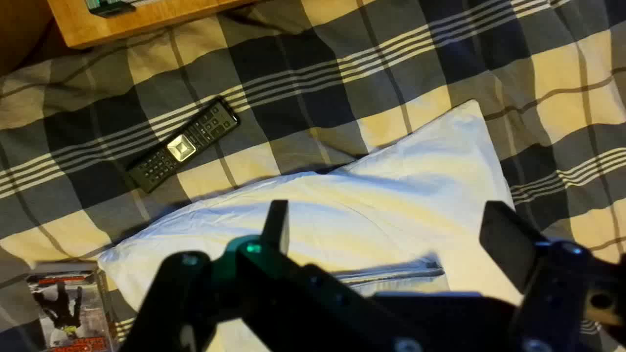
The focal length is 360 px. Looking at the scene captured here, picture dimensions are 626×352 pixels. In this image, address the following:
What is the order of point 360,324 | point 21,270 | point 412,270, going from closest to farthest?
point 360,324
point 412,270
point 21,270

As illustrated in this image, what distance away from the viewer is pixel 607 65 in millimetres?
591

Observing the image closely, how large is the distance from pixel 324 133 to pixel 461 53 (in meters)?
0.248

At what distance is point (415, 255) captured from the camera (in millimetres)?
550

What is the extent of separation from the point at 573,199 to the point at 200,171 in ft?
2.162

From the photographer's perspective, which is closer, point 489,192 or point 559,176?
point 489,192

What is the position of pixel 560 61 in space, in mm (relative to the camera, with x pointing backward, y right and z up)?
(-579, 394, 187)

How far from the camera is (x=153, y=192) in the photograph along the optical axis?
58.2cm

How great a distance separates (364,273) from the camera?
0.549 metres

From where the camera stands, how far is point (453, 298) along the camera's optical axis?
0.311ft

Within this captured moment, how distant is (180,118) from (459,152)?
1.429 feet

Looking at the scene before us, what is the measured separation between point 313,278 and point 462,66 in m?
0.560

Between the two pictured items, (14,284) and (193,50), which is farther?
(14,284)

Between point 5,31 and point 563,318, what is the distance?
0.757 meters

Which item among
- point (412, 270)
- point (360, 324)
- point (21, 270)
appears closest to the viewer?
point (360, 324)

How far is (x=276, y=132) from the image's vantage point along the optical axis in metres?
0.568

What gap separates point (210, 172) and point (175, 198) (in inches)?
2.88

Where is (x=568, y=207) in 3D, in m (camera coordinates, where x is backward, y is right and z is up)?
(-0.654, 0.459, -0.055)

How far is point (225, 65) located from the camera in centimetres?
55.6

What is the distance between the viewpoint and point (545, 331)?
0.236 feet

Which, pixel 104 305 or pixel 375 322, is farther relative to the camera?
pixel 104 305

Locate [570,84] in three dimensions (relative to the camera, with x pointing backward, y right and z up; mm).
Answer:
(-592, 418, 153)

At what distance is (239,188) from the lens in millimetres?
577
